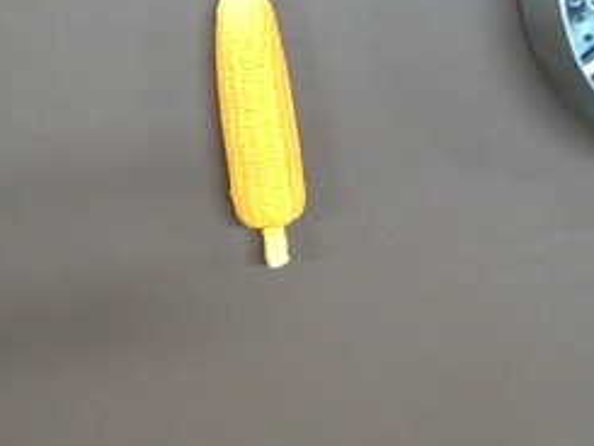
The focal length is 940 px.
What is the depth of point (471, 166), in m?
0.651
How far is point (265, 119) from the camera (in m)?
0.602
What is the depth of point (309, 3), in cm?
63.3
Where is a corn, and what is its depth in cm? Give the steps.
Pixel: (260, 132)
Endpoints: (222, 115), (292, 106)
Size in pixels = sqrt((292 - 222)^2 + (115 - 106)^2) = 71 px
Actual size: about 4.5 cm
Distance from the camera = focal length * actual size / size in pixels = 940 * 4.5 / 71 = 59.6 cm
